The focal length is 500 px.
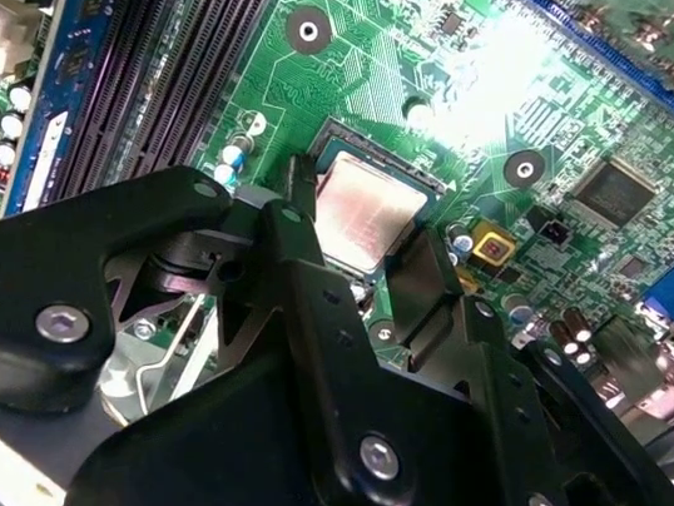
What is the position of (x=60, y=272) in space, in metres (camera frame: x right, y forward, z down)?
(-0.040, 0.071, 0.003)

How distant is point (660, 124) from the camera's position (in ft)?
0.472

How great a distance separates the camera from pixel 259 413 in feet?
0.228

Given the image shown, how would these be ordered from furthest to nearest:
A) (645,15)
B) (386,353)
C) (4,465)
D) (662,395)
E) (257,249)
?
(386,353)
(662,395)
(257,249)
(645,15)
(4,465)

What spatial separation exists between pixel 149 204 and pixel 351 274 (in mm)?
87

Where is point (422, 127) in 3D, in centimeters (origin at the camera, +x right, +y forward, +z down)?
(2.4, 14.1, -3.6)

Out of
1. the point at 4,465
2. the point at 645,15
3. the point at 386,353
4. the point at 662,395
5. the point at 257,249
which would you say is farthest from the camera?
the point at 386,353

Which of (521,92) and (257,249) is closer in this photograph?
(257,249)

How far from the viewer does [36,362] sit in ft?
0.194

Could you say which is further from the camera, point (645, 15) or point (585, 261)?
point (585, 261)

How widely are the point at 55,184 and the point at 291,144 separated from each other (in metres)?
0.069

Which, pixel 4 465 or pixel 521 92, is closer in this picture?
pixel 4 465

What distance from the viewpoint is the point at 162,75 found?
132 mm

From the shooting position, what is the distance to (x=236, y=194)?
0.124m

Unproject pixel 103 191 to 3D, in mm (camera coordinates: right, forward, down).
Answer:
(-44, 91, -12)

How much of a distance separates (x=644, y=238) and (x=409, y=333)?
0.294ft

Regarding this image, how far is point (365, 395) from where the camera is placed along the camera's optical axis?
0.241 ft

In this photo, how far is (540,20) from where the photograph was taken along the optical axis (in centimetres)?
12.9

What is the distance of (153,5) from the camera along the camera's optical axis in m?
0.121

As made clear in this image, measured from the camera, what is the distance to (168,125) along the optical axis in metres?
0.138

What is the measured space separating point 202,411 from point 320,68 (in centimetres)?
10.0

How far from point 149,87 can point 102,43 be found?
1.6 cm

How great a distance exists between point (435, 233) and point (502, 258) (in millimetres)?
24
